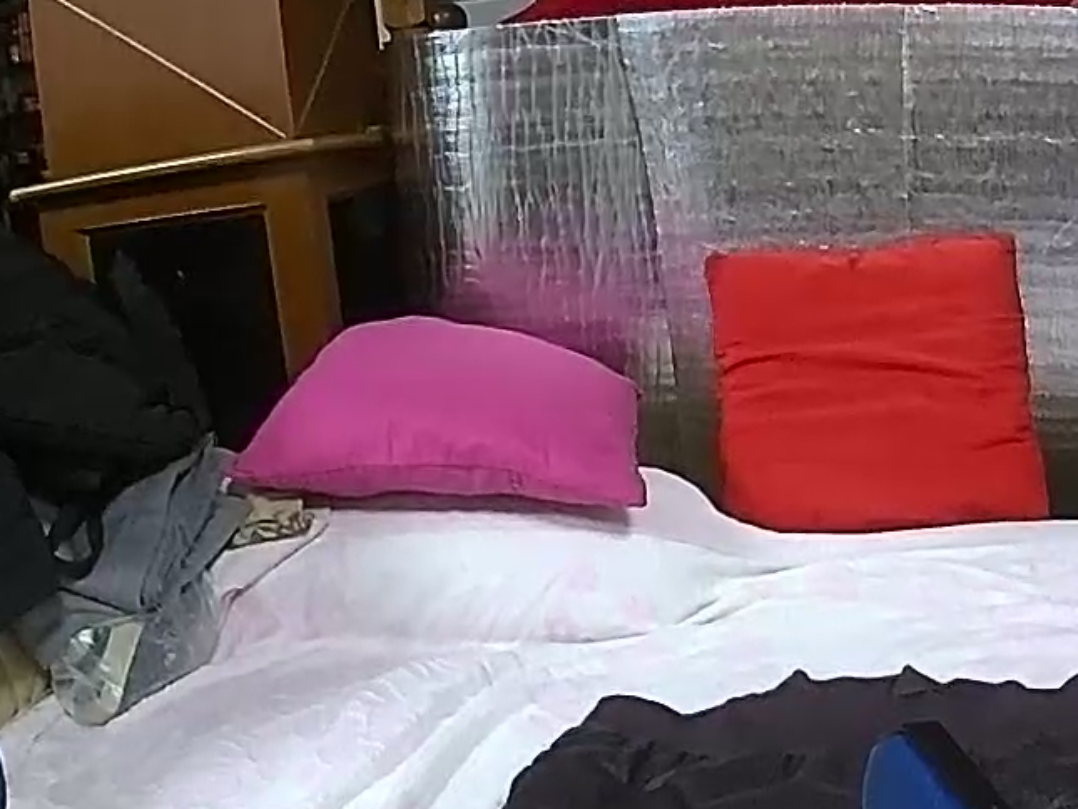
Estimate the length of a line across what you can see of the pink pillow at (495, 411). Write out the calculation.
True size ≈ 35.9 cm
Edge pixels: (277, 402), (636, 417)
Apparent size = √((636 - 277)² + (417 - 402)²) = 359 px
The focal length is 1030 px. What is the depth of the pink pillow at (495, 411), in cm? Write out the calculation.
Depth = focal length · true size / apparent size = 1030 · 35.9 / 359 = 103.0 cm
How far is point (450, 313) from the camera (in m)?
1.373
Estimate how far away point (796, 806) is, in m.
0.516
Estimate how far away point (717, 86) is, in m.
1.181
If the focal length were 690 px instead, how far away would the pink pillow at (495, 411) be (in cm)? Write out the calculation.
Depth = focal length · true size / apparent size = 690 · 35.9 / 359 = 69.0 cm
